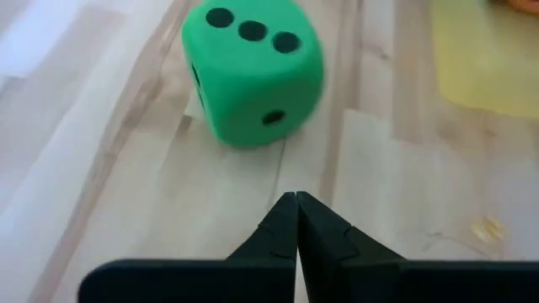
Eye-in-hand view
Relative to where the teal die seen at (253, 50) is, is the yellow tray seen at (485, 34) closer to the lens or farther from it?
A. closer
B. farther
B
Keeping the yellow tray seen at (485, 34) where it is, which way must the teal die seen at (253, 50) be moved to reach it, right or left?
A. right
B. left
A
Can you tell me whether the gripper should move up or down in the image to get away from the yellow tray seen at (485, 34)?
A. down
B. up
A
